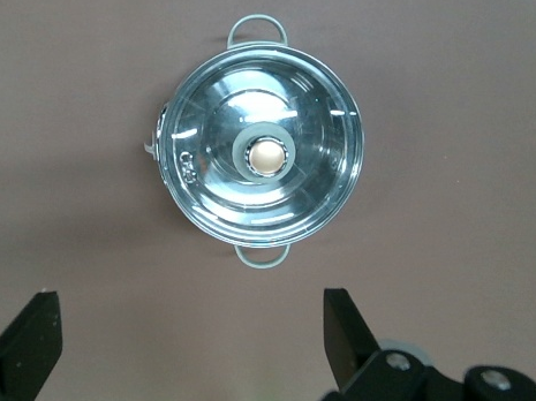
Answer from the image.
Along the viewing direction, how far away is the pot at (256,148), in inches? It's 18.6 inches away.
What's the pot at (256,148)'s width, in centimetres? It measures about 24.2 centimetres.
